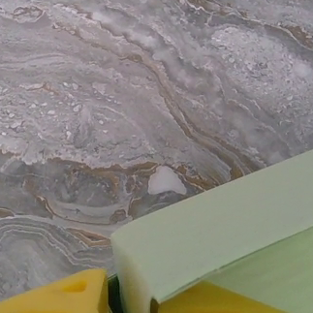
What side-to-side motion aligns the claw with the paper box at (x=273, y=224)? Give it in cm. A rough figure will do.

Should be 3 centimetres right.

